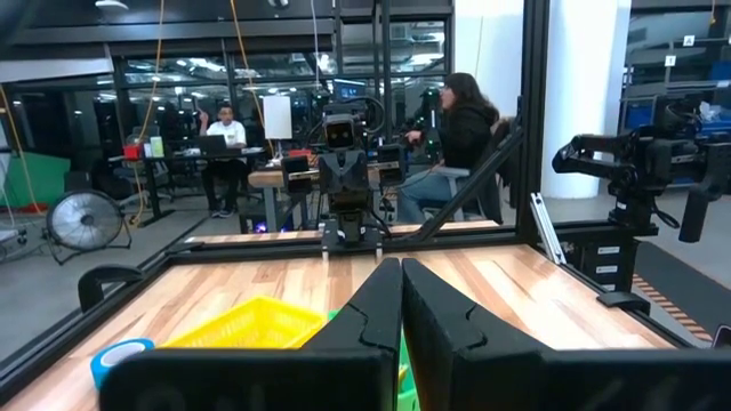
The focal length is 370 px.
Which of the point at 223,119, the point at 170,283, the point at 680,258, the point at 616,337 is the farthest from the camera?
the point at 223,119

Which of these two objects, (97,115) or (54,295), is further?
(97,115)

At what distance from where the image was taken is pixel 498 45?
3942mm

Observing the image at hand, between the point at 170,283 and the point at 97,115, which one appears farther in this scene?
the point at 97,115

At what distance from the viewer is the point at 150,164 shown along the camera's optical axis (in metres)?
3.525

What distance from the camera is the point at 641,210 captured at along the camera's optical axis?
29.99 inches

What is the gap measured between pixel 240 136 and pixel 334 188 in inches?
128.93

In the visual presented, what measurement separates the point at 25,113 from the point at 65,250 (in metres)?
1.756

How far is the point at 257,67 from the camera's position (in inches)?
158.32

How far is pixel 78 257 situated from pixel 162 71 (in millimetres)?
2071

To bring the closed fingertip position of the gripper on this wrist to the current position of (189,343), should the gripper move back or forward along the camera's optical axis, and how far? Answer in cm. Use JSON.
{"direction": "forward", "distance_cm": 27.2}

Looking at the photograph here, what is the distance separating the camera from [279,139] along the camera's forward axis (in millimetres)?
2083

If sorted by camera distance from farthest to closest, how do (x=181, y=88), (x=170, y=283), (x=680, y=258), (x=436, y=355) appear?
(x=181, y=88) → (x=680, y=258) → (x=170, y=283) → (x=436, y=355)

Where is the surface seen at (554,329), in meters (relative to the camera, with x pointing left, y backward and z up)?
(-0.233, -0.459, -0.150)

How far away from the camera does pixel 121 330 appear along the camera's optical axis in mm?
499

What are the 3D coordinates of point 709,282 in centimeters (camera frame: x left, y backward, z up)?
(-202.8, -217.2, -43.5)

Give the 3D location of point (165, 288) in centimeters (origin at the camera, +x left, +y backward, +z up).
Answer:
(34.7, -62.8, -13.5)

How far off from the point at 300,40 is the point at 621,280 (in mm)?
3856

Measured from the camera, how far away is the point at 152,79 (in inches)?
155.60

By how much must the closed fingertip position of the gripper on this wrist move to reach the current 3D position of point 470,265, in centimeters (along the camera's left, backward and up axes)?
(-17.4, -55.7, -8.2)

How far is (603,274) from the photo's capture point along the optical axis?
2.550 feet

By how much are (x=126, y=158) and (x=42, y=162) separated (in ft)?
3.755

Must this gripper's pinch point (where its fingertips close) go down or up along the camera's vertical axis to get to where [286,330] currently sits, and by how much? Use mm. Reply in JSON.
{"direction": "down", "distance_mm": 126}

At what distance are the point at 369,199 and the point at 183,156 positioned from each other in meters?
3.273

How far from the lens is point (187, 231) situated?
3593 millimetres

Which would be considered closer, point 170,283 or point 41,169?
point 170,283

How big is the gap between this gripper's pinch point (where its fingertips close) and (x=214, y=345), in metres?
0.373
